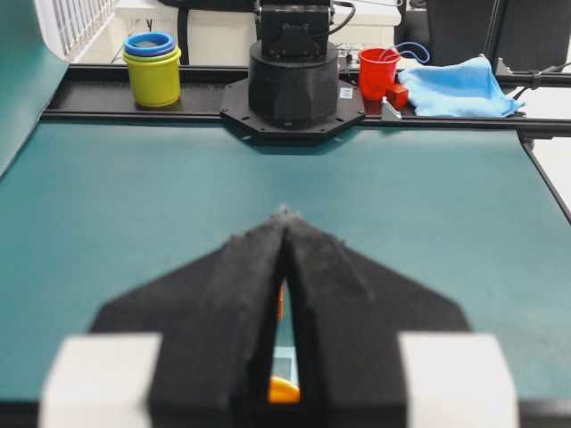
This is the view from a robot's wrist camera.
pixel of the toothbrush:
can't see any toothbrush
pixel of the blue cloth:
(457, 87)
depth at the red cup:
803 millimetres
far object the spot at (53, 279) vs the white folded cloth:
not in frame
